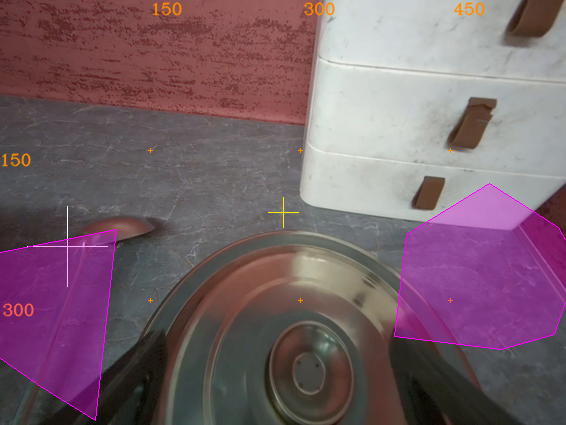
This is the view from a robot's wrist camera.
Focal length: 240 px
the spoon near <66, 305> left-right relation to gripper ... left
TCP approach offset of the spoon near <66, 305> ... 3.5 inches
